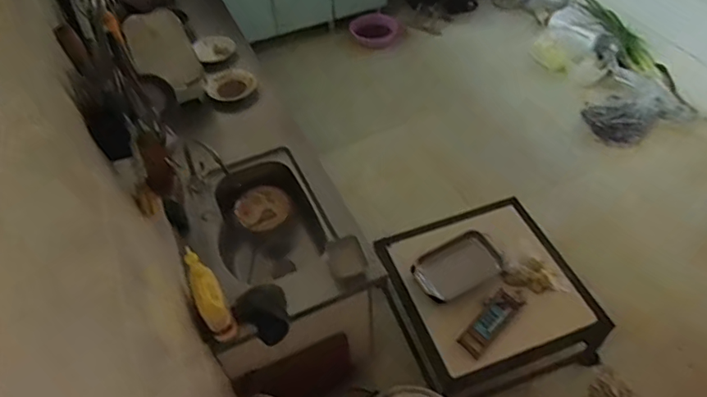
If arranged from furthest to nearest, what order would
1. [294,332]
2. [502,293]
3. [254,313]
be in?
[502,293] → [294,332] → [254,313]

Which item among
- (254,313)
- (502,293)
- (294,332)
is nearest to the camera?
(254,313)

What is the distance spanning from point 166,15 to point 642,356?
2.308m

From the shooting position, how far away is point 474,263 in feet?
6.513

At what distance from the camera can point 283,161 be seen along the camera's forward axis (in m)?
1.835

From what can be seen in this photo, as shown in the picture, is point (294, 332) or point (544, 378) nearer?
point (294, 332)

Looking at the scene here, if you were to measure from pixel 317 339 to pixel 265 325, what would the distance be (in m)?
0.304

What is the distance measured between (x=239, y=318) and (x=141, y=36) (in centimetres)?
121.6

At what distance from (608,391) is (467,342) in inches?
26.82

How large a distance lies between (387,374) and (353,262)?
608mm

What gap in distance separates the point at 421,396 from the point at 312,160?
0.892 m

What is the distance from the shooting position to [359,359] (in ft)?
5.993

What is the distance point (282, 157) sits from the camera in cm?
184.6

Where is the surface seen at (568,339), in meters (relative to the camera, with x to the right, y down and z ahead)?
(0.815, 0.533, 1.936)

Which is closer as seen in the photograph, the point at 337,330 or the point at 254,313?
the point at 254,313

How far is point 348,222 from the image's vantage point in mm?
1650

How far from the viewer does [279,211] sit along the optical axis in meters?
1.939

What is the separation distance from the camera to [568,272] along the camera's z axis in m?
2.044

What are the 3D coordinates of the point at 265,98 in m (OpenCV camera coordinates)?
(-0.360, -0.410, 2.086)

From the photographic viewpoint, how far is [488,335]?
1.849 metres

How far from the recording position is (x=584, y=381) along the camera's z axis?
2.046 meters

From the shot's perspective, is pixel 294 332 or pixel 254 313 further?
pixel 294 332

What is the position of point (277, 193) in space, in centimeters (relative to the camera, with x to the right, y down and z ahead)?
(-28.5, -2.0, 192.3)
